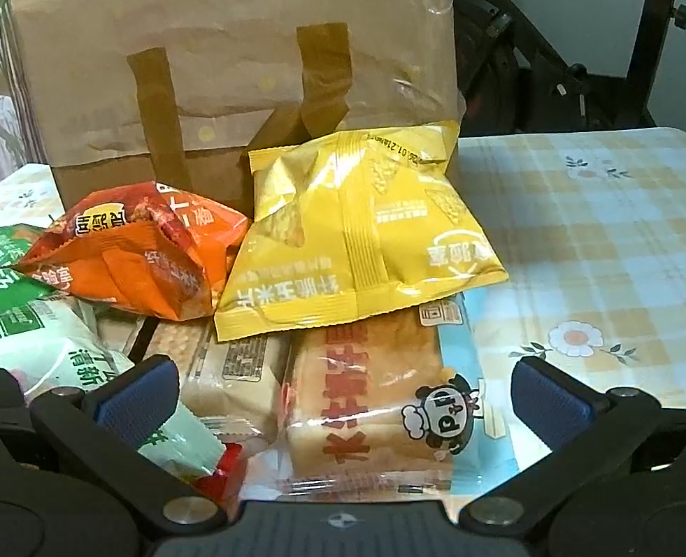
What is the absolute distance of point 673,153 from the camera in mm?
439

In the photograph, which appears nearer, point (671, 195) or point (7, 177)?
point (671, 195)

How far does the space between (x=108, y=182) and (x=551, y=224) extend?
0.320 m

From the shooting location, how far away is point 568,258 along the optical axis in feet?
1.039

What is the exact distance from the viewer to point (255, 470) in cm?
21.8

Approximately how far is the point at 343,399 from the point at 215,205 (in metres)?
0.122

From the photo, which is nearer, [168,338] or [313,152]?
[313,152]

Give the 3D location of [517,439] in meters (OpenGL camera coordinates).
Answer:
(0.077, -0.073, -0.216)

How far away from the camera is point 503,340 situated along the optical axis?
26.6 centimetres

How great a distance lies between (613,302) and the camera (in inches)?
10.82

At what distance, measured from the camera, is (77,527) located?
51 mm

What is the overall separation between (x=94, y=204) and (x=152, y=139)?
87 millimetres

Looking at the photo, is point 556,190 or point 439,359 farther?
point 556,190

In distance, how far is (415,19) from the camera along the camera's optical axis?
0.839ft

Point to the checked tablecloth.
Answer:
(663,261)

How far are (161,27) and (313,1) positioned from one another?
0.094m

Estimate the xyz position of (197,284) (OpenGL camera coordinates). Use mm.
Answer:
(-70, -3, -245)

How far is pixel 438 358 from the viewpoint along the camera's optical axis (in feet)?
0.677
